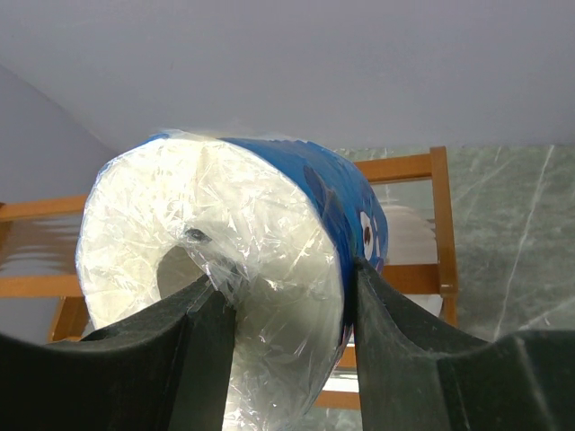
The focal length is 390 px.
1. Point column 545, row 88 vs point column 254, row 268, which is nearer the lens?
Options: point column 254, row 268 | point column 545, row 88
point column 254, row 268
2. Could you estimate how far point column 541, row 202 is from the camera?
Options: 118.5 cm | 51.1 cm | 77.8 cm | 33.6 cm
51.1 cm
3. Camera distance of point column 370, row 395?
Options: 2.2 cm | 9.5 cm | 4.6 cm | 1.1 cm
9.5 cm
